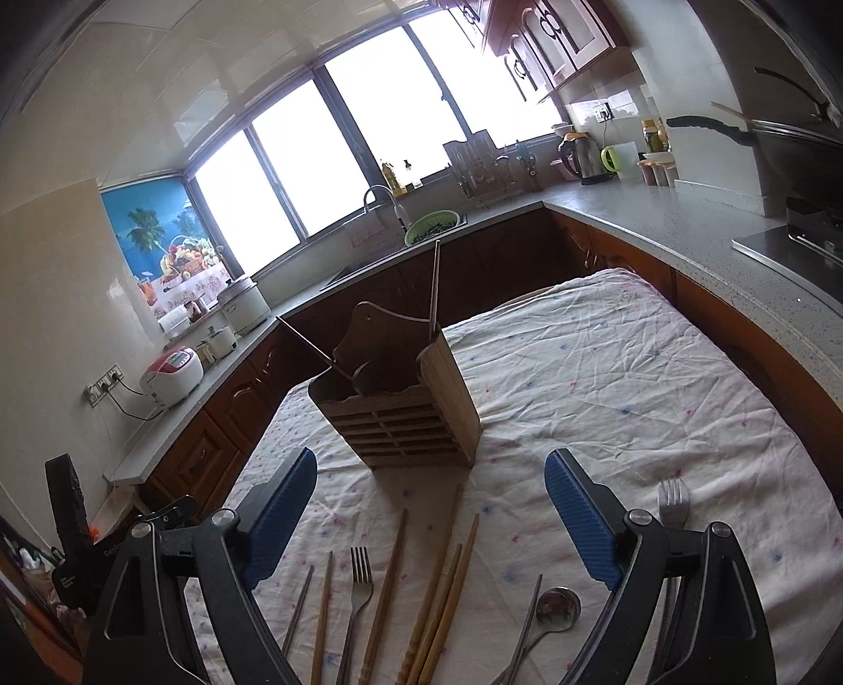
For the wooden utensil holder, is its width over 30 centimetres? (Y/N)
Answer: N
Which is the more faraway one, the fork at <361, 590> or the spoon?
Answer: The fork is deeper.
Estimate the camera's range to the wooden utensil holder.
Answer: The depth is 30.8 centimetres.
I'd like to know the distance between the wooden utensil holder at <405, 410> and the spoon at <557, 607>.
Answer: About 22.0 centimetres, straight-line.
